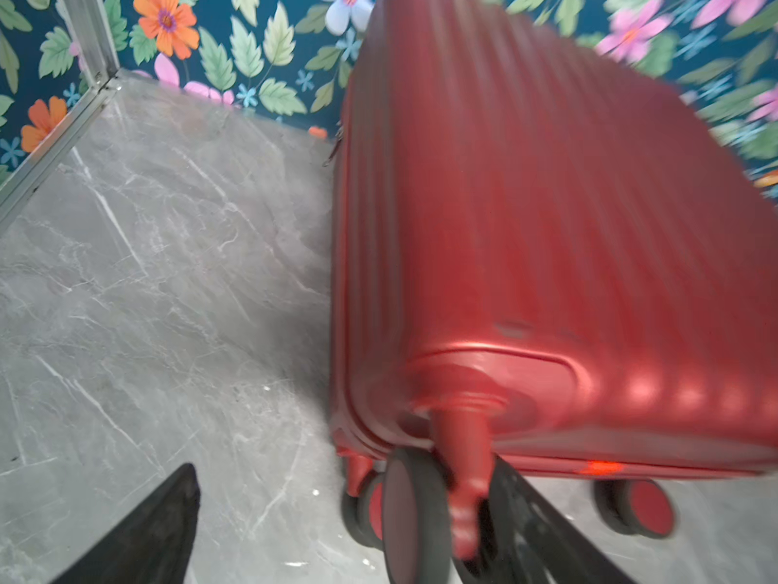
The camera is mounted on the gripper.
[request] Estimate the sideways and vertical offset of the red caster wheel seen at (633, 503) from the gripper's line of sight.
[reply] right: 30.0 cm and down: 24.5 cm
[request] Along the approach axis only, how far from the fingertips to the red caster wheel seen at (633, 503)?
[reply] around 14.7 cm
